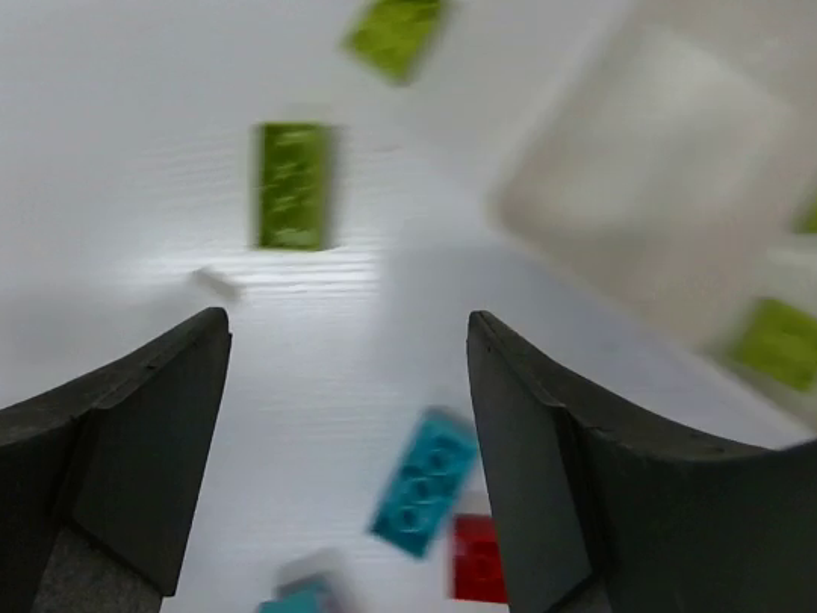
> Looking at the picture, is the lime green lego located at 787,345 down or up from the green brick located at 292,171? Just say which.
down
> In the frame, are the gripper jaws left or right of the green brick located at 292,171?
right
> Name the horizontal direction in the image that the lime green lego located at 787,345 should be moved to align with the gripper.
left
